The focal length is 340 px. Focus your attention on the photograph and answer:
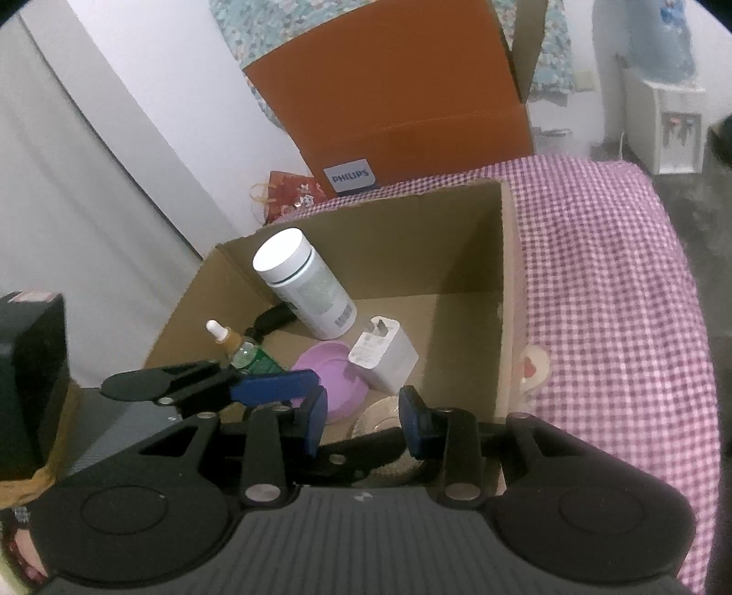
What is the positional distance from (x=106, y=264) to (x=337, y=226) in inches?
43.64

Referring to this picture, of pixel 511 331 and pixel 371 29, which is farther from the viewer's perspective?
pixel 371 29

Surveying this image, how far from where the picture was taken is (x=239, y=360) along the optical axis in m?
0.281

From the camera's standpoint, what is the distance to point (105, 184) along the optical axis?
867mm

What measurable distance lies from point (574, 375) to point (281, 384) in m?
0.196

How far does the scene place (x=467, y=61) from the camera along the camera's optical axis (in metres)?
0.330

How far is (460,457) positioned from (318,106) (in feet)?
1.655

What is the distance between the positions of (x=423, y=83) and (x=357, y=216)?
0.279m

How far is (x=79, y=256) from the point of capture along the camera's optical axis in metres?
0.828

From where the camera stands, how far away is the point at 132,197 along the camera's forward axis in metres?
0.969

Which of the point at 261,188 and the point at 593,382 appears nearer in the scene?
the point at 593,382

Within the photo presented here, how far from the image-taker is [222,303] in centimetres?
33.1

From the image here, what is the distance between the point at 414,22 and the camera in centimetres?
30.1

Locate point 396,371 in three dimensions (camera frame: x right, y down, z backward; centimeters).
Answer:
(2.2, 4.4, -24.2)

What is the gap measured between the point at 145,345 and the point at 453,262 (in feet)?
4.009

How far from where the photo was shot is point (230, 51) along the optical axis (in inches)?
36.34

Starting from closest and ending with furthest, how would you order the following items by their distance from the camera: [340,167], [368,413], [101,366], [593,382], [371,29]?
[593,382] → [368,413] → [371,29] → [340,167] → [101,366]

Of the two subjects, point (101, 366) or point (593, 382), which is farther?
point (101, 366)

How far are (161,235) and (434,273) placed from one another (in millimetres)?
1198

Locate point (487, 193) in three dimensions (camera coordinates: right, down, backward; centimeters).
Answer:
(7.8, -7.5, -19.8)

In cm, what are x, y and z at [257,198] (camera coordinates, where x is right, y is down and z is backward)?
(-38.2, -39.8, -111.8)

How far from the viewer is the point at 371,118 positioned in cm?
43.8

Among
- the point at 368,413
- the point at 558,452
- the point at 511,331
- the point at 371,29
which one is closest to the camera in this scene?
the point at 558,452
